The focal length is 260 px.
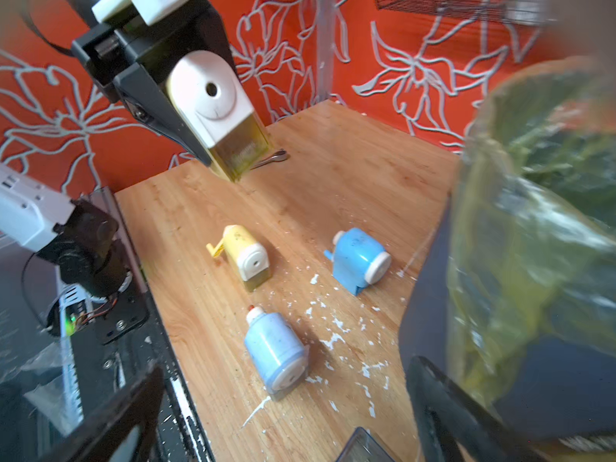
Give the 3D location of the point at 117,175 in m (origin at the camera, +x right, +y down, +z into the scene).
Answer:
(-0.480, -0.130, 0.605)

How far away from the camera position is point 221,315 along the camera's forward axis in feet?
1.290

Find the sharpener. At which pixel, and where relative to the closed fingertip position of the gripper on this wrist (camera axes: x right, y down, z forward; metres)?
(210, 100), offset (-0.058, -0.131, 0.072)

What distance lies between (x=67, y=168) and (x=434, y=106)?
2.887 feet

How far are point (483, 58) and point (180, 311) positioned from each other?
734 mm

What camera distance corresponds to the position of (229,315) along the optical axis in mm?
393

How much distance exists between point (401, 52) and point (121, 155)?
0.737 metres

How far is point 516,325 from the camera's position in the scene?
154mm

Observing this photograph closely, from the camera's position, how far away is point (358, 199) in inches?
22.22

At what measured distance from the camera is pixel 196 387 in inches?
12.97

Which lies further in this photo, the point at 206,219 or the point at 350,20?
the point at 350,20

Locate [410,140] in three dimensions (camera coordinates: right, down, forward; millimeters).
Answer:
(269, -224, 708)

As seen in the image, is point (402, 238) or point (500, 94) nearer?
point (500, 94)

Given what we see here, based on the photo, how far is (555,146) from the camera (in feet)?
0.769

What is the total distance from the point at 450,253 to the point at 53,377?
503 mm

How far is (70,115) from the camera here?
19.20 inches

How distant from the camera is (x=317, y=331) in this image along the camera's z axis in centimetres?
37.9
